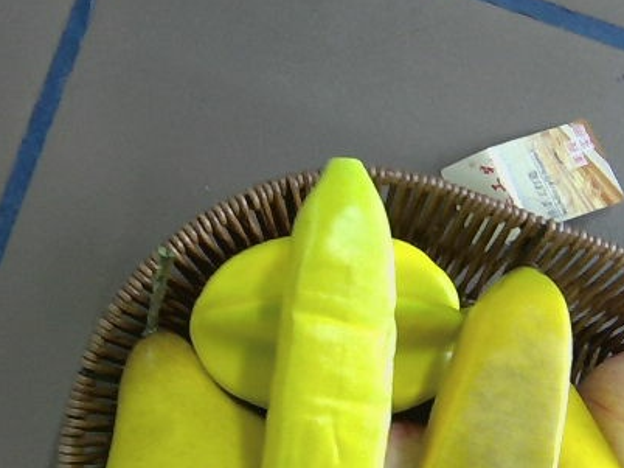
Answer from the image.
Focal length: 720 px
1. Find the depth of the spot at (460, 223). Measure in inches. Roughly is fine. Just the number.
12
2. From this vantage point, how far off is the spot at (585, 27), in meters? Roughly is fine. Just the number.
0.35
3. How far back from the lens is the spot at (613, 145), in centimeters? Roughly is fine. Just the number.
35
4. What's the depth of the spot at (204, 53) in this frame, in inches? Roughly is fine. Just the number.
13
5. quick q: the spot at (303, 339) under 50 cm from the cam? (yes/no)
yes
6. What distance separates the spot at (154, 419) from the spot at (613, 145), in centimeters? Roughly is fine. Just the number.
24
